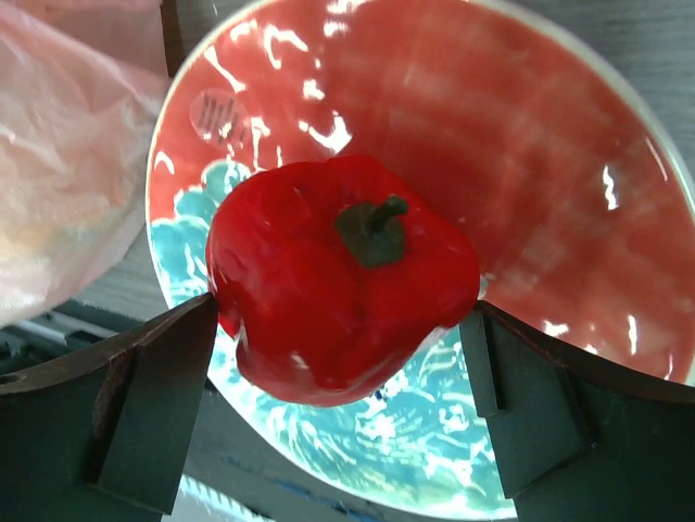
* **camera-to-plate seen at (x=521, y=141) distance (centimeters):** 12.5
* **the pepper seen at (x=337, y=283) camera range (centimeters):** 11.1
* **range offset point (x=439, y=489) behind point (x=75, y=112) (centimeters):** 5.6
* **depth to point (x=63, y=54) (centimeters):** 12.3
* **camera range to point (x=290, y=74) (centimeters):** 14.6
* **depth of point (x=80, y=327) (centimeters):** 33.3
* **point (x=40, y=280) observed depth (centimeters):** 18.5
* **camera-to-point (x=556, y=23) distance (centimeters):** 12.4
